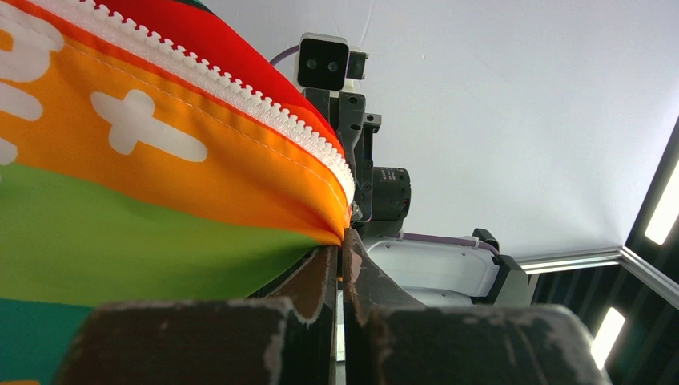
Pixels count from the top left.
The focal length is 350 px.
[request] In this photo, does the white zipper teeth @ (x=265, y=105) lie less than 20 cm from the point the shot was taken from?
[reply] Yes.
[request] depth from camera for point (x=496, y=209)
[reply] Around 76.4 cm.
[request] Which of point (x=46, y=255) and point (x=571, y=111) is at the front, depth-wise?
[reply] Point (x=46, y=255).
